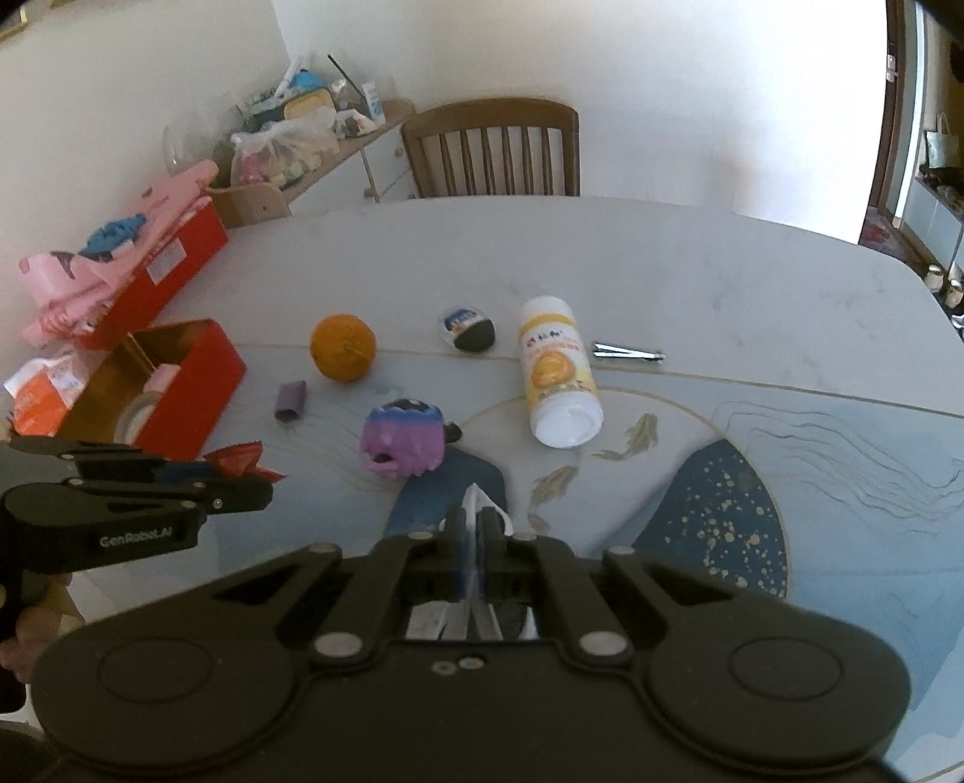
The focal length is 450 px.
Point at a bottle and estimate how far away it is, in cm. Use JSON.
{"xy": [560, 387], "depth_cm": 25.8}
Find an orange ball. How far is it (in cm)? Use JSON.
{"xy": [343, 341], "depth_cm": 32.5}
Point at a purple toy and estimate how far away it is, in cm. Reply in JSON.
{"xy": [406, 436], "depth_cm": 25.7}
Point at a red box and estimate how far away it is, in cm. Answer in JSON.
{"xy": [165, 270], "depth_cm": 54.3}
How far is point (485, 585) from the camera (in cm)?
9.2
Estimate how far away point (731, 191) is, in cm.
94.2
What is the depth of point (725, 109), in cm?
77.8
